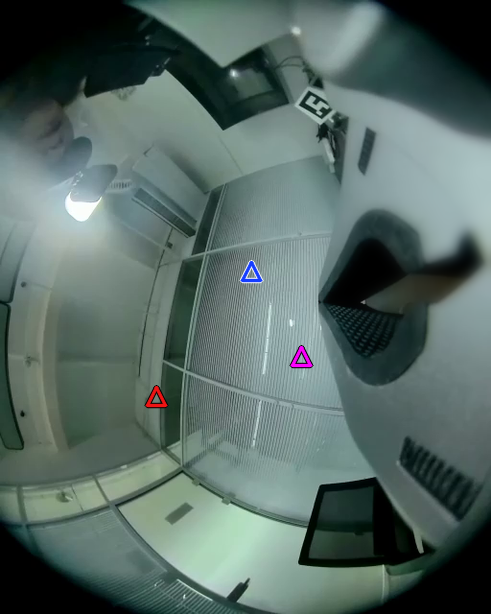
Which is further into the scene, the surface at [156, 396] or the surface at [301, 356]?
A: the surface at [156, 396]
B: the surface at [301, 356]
A
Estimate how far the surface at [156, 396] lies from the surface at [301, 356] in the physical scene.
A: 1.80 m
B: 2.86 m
A
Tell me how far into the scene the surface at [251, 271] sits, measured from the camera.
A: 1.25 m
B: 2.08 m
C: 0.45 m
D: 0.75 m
A
